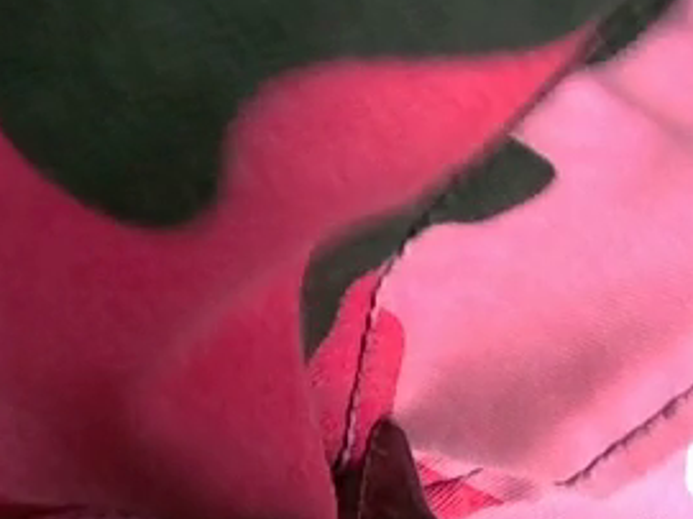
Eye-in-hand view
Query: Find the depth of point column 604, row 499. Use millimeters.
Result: The camera is 166 mm from point column 604, row 499.
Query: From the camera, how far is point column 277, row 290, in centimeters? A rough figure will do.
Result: About 11 cm.
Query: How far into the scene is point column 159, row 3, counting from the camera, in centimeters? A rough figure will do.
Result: I'd say 10 cm.
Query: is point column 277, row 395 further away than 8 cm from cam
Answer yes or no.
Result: yes
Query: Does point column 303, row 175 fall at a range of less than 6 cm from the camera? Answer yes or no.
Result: no
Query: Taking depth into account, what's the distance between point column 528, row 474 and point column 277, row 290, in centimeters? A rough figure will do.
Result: About 7 cm, straight-line.
